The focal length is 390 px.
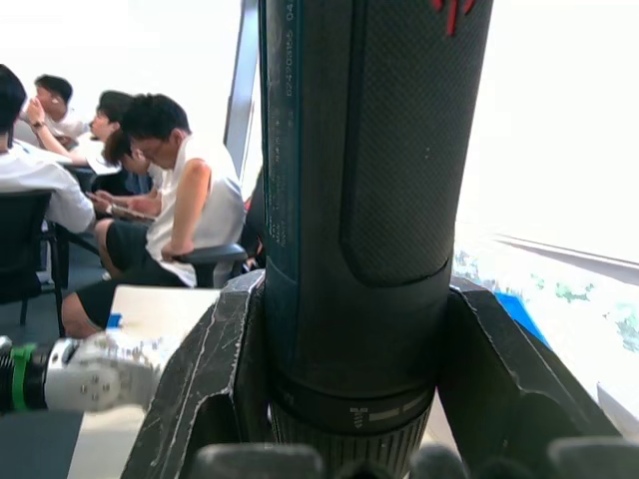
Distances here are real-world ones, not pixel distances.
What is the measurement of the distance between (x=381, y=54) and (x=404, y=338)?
47mm

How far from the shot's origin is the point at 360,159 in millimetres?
56

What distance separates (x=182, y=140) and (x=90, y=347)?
1.090 m

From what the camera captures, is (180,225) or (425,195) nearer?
(425,195)

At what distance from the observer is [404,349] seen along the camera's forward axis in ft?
0.233

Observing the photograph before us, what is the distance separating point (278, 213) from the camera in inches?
2.57

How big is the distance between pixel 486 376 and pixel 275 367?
0.128ft

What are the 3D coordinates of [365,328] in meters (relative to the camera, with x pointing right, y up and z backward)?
(0.008, -0.016, -0.066)

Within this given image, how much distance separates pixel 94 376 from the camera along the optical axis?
1.042 feet

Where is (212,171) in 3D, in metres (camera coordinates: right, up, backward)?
(-0.320, 0.197, -1.170)

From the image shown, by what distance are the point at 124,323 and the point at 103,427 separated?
21.0 cm

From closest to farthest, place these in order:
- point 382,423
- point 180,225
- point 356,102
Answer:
point 356,102, point 382,423, point 180,225

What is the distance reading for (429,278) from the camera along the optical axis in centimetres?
6.8

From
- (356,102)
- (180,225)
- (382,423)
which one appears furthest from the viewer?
(180,225)

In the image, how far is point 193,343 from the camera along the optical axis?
6.4 cm

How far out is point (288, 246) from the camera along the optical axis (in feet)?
0.214

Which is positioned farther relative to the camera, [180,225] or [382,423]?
[180,225]

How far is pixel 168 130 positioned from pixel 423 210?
1.368 metres

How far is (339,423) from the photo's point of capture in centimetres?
7.6

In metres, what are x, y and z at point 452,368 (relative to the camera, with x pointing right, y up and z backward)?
(0.026, -0.026, -0.077)

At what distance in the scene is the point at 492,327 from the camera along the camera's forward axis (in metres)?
0.067

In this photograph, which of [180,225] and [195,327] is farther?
[180,225]
